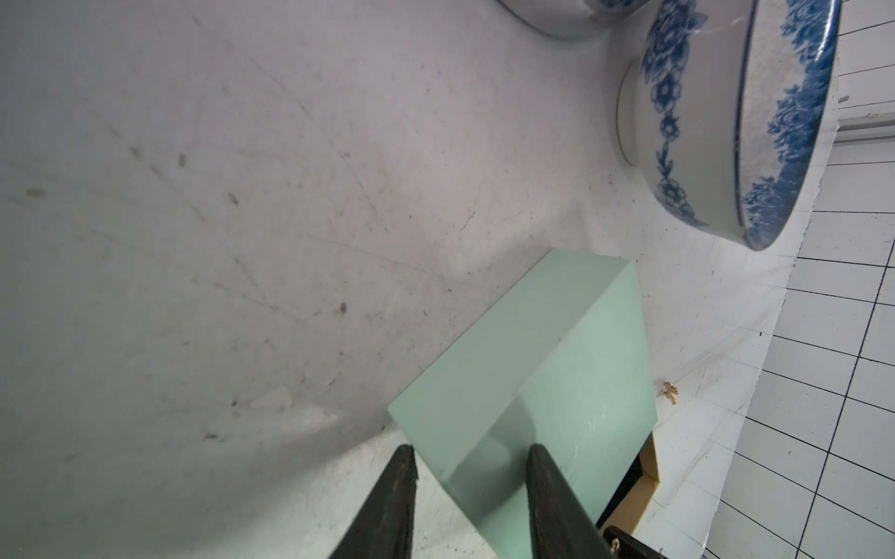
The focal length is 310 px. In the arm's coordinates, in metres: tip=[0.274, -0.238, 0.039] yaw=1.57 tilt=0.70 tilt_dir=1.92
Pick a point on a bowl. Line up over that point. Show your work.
Bowl: pixel (702, 121)
Going straight down, the gripper lands at: (456, 455)
Offset right in the picture: about 0.077 m
Offset up in the picture: about 0.093 m
Picture right, in the arm's axes = (cos(yaw), sin(yaw)) = (cos(1.57), sin(1.57)) = (0.001, 1.000)
Picture up, in the arm's axes = (-sin(yaw), cos(yaw)) = (-1.000, 0.001)
Move = offset right * picture right + offset up * picture up = 0.077 * (0.001, 1.000) + 0.093 * (-1.000, 0.001) = (-0.093, 0.077) m
Goal = tip + move = (0.274, -0.238) + (-0.093, 0.077) = (0.181, -0.161) m
Length of the move = sqrt((-0.093)^2 + 0.077^2) = 0.121 m
Lined up already (within 0.02 m)? 0.121 >= 0.02, so no
